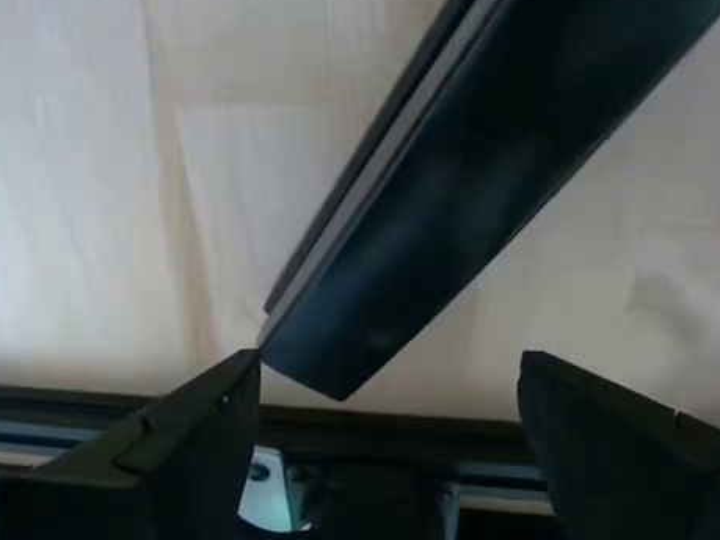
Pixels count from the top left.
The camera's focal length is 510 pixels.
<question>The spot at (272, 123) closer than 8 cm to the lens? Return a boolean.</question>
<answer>False</answer>
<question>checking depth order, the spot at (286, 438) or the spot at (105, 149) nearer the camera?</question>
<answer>The spot at (105, 149)</answer>
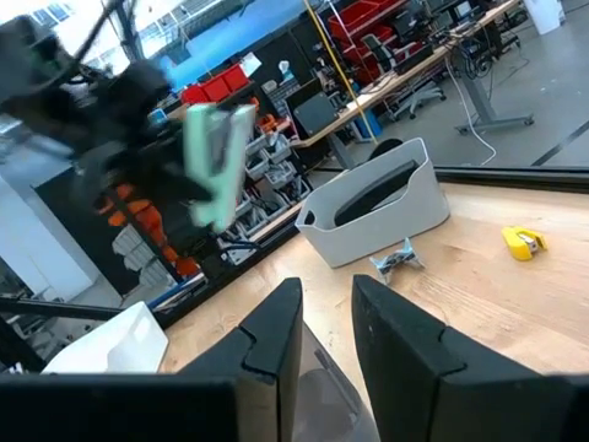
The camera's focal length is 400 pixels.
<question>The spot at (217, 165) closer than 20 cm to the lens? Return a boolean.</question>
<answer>False</answer>
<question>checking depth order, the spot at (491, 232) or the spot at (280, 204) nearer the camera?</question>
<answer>The spot at (491, 232)</answer>
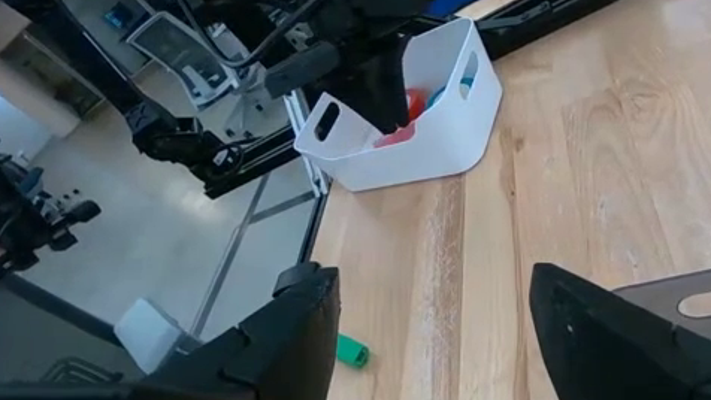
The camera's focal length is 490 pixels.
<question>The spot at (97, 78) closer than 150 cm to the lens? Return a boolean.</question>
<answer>True</answer>
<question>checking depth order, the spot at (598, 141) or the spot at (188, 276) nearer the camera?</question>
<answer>The spot at (598, 141)</answer>
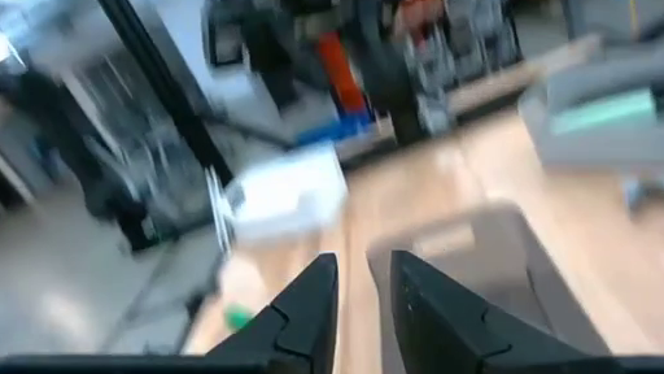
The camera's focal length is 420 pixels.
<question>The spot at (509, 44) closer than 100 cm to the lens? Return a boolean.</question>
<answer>False</answer>
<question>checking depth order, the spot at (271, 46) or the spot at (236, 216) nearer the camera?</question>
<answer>The spot at (271, 46)</answer>
